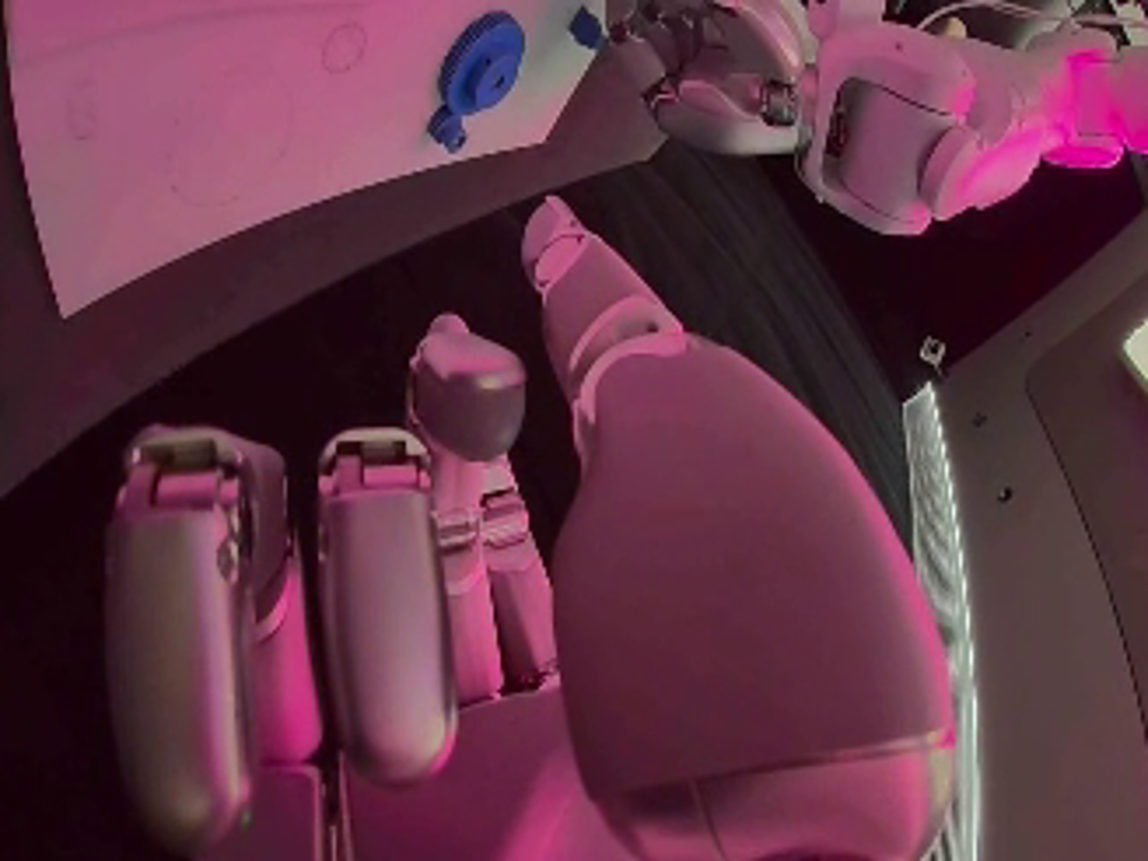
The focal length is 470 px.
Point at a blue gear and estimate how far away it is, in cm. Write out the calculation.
Position in the image: (484, 61)
Edge pixels: (446, 103), (520, 29)
Apparent size = √((520 - 446)² + (103 - 29)²) = 105 px
Physical size ≈ 5.8 cm
Distance = focal length · physical size / apparent size = 470 · 5.8 / 105 = 26.0 cm
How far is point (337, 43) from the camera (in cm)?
17.0
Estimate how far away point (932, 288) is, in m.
1.947
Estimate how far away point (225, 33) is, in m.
0.122
